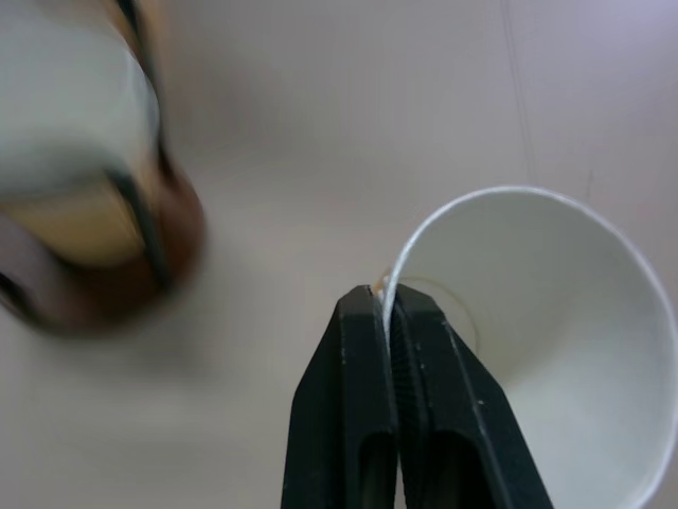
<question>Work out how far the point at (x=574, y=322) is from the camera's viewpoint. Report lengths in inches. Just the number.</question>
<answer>4.5</answer>
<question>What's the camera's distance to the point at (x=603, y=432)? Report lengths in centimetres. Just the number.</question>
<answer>9.8</answer>
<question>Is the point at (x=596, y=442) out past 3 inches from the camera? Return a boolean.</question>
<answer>True</answer>
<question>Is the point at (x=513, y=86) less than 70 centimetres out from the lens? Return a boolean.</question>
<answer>True</answer>
